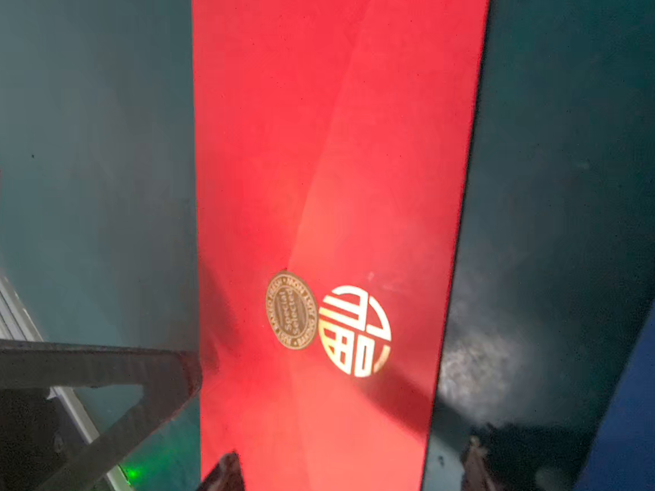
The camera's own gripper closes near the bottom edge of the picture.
Prompt: Right or left: which way to slide the gripper toward the gold seal at (290, 300)? Use a full sentence.
Response: For alignment with the gold seal at (290, 300), the direction of travel is left.

Prompt: what move, relative to the hand itself, reaches the red envelope at (340, 17)
Round it. Use a full sentence.
Response: Your fingertips get to the red envelope at (340, 17) if you move the hand 0 cm left, 10 cm up and 5 cm forward.

Prompt: How far are the gripper fingertips from the gold emblem at (351, 340)? Round it. Use a full sentence.
Response: The straight-line distance between the gripper tips and the gold emblem at (351, 340) is 3 cm.

Prompt: How far to go forward till I'm level with the gold seal at (290, 300)? Round it. Use a full sentence.
Response: The fingertips would come level with the gold seal at (290, 300) after a forward move of 5 cm.

Prompt: Need the vertical delta between the gripper's pointing axis and the gold seal at (290, 300) in end-effector coordinates. Round it. Use a full sentence.
Response: According to the wrist camera, the gold seal at (290, 300) sits relative to the claw's center line at 2 cm up.

